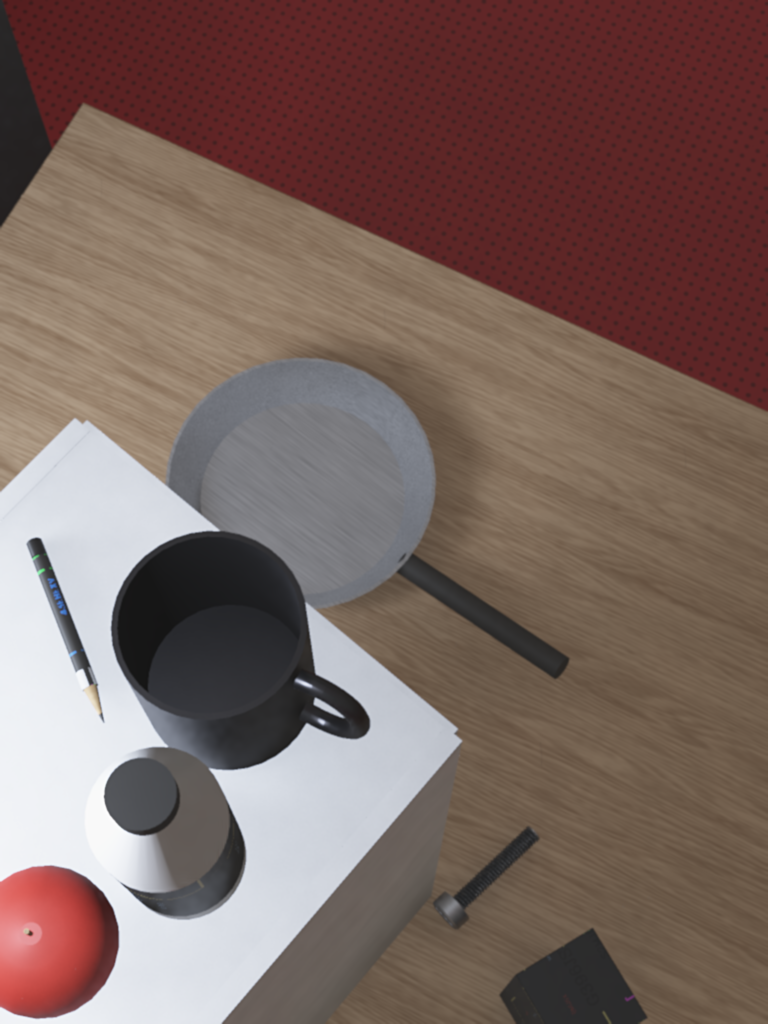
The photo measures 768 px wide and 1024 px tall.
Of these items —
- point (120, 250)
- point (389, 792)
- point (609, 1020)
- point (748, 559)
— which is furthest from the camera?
point (120, 250)

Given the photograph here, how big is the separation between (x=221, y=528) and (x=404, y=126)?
109.4 centimetres

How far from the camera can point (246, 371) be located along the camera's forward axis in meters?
1.56

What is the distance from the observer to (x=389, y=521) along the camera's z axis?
1557 millimetres

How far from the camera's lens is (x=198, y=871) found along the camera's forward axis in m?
0.74

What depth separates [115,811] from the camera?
699 millimetres

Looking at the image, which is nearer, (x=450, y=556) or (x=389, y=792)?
(x=389, y=792)

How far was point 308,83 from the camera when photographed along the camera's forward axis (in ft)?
8.19

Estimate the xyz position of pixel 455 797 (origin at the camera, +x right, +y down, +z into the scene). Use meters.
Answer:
(0.061, 0.245, 1.476)

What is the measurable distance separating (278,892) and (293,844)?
0.03 meters

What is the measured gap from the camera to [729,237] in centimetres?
241.2

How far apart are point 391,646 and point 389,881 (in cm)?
47.4

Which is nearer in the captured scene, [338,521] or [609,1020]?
[609,1020]

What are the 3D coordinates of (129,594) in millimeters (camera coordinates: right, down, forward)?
(-118, 38, 799)

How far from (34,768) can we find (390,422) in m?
0.75

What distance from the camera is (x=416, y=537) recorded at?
1512 mm

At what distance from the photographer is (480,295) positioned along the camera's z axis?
1640 millimetres
